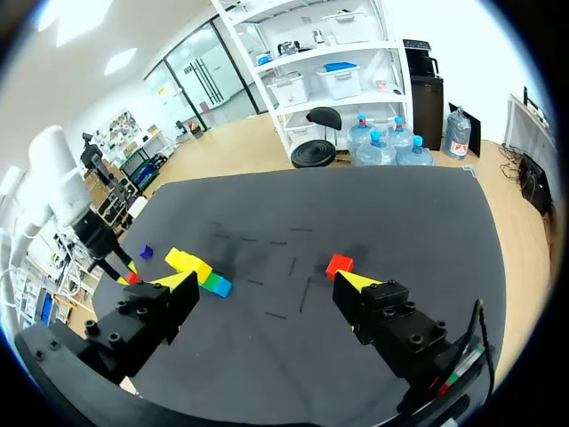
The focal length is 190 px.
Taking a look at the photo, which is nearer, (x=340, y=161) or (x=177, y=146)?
(x=340, y=161)

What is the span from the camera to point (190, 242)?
44.3 cm

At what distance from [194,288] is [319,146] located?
123.7 centimetres

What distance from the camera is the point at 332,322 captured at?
0.215 metres

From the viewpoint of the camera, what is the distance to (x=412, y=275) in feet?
0.676

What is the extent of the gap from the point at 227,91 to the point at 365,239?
369.4 cm

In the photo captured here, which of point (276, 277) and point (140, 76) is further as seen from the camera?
point (140, 76)

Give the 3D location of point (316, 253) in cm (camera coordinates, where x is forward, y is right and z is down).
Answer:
(30.1, 7.4, 7.6)

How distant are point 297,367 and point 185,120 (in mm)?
4643

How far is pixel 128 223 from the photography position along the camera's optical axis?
222.3cm

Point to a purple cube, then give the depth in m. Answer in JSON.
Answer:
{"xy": [147, 253], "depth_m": 0.455}

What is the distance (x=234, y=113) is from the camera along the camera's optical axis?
11.171 ft

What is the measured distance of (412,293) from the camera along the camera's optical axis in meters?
0.189

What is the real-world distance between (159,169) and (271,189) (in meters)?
4.057

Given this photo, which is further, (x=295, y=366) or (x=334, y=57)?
(x=334, y=57)

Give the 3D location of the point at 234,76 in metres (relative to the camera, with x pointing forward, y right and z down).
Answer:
(2.745, -0.685, -2.371)

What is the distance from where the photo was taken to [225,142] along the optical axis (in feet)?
9.430

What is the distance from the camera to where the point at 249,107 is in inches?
127.00
